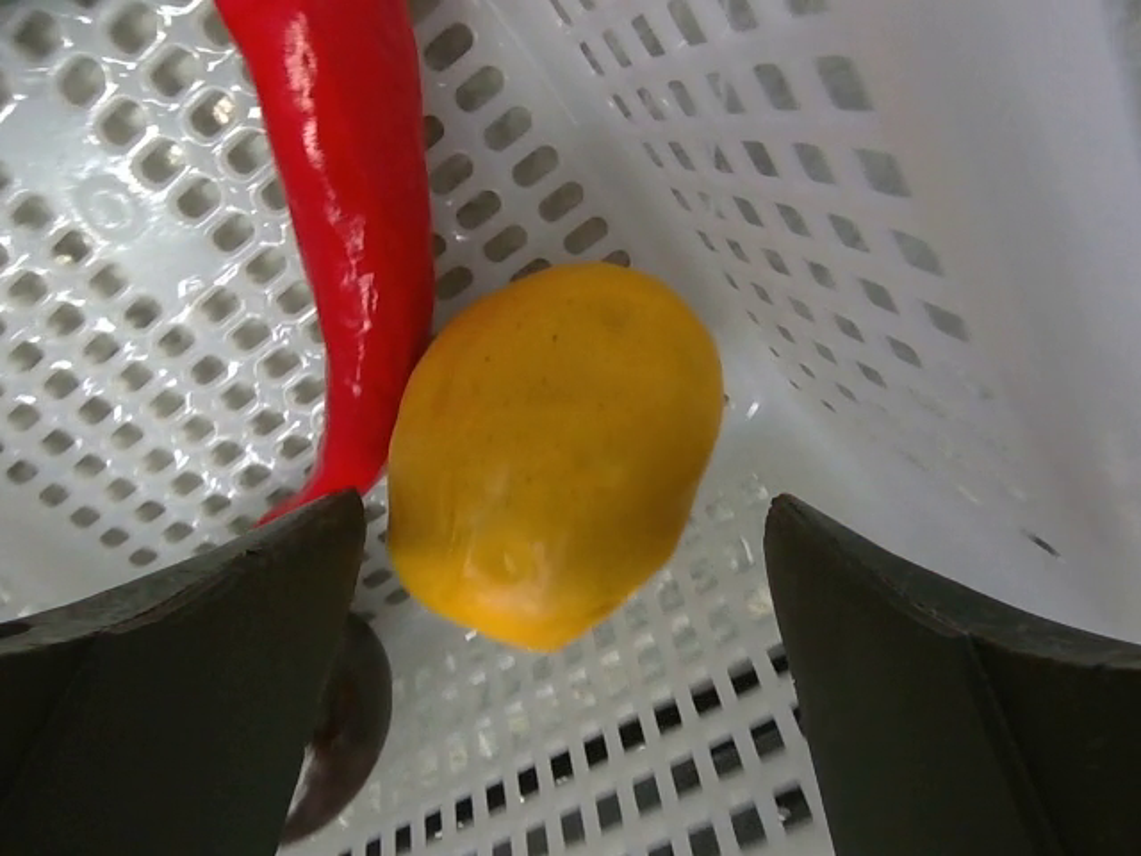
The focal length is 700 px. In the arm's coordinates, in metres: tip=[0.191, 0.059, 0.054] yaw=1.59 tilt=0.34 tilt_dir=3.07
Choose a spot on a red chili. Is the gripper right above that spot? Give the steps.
Red chili: at (334, 70)
Where the gripper would land: (559, 511)
Error right in the image ≈ -0.034 m
Error up in the image ≈ 0.084 m
Image right, in the arm's axes = (cos(yaw), sin(yaw)) = (cos(1.59), sin(1.59)) = (-0.019, 1.000)
Image up, in the arm's axes = (-sin(yaw), cos(yaw)) = (-1.000, -0.019)
Move = error right * image right + error up * image up = -0.034 * (-0.019, 1.000) + 0.084 * (-1.000, -0.019) = (-0.083, -0.036) m
New position = tip + move = (0.191, 0.059) + (-0.083, -0.036) = (0.108, 0.023) m
Length of the move = sqrt((-0.083)^2 + (-0.036)^2) = 0.090 m
Lined up (within 0.02 m)? 0.090 >= 0.02, so no
